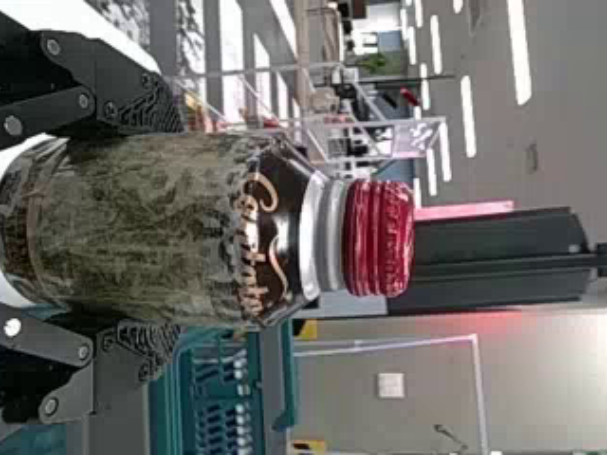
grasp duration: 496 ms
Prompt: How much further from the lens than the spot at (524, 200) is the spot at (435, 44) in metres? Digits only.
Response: 2.28

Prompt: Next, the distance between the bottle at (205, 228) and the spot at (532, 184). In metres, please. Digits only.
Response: 4.27

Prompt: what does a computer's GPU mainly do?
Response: It runs many calculations in parallel, mostly for graphics and also for things like machine learning.

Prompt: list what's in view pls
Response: A capped bottle or jar with dark contents, black gripper fingers, a dark monitor-like panel, a teal container, a light frame and ceiling lights.

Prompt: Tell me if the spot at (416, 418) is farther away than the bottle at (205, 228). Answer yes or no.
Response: Yes

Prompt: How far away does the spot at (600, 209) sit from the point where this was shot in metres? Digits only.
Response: 2.70

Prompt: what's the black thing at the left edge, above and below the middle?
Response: Those are the gripper's jointed black fingers.

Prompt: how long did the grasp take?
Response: The grasp took 496 ms.

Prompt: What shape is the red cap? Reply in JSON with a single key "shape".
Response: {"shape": "cylindrical"}

